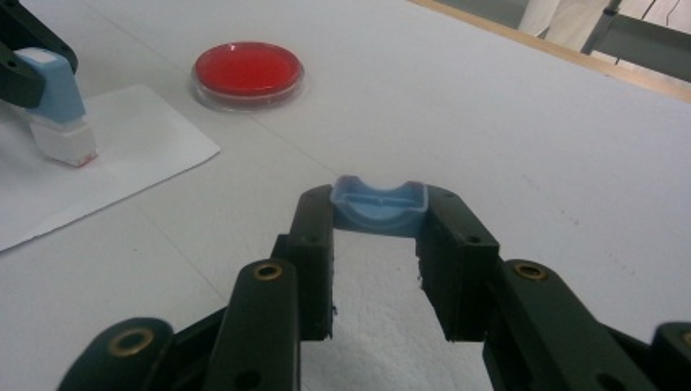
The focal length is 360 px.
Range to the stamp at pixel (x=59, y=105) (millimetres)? 169
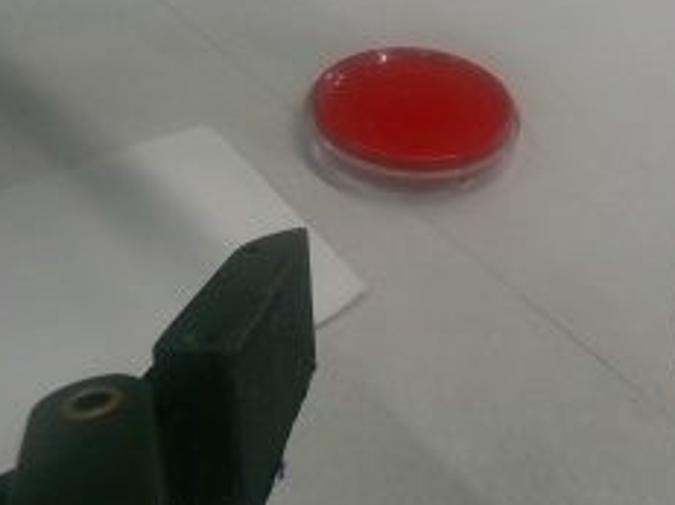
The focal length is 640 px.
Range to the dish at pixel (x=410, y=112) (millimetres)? 231
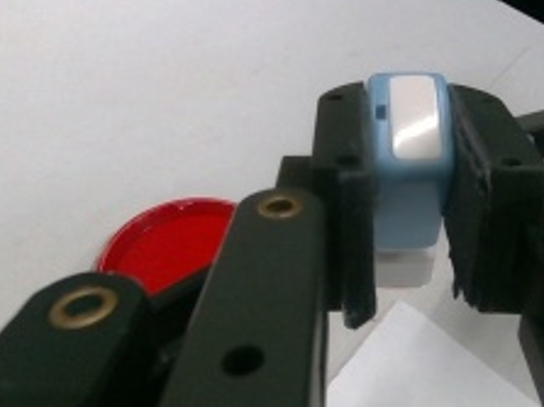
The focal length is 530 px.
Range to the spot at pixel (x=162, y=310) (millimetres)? 78
